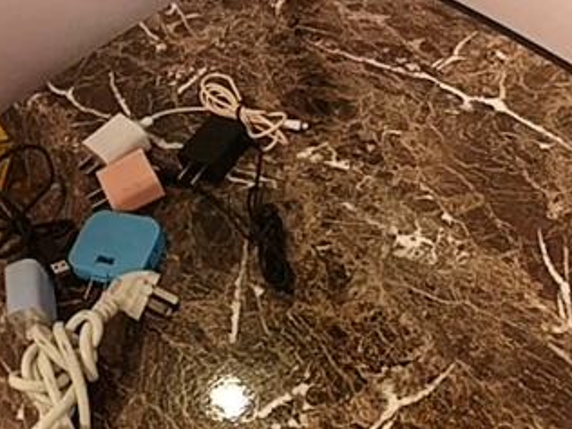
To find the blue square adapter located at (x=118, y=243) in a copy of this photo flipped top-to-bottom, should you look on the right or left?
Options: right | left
left
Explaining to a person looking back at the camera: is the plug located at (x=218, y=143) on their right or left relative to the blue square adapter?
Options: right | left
left
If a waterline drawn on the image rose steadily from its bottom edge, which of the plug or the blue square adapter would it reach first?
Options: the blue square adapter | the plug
the blue square adapter
